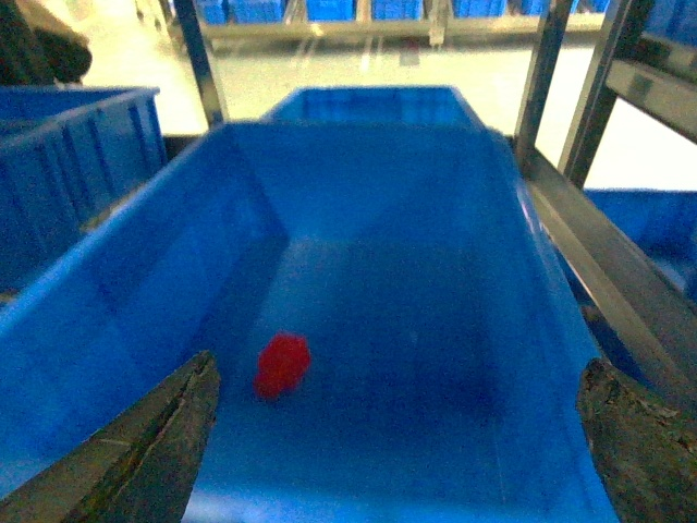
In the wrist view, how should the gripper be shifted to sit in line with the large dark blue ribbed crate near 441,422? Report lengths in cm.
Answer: Right: 6.6 cm and down: 23.6 cm
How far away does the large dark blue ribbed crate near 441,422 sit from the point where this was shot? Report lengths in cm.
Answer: 38.5 cm
